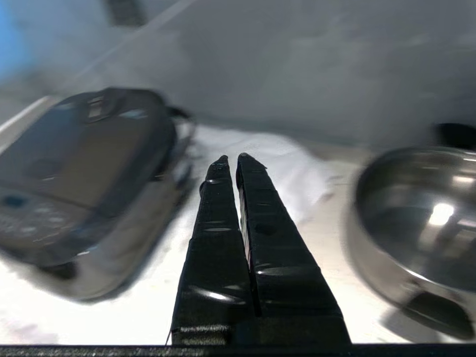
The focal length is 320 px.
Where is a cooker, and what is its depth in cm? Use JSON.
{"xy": [78, 184], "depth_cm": 43.1}
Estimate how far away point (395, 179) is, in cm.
51.4
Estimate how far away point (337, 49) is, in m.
0.528
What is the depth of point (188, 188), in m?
0.653
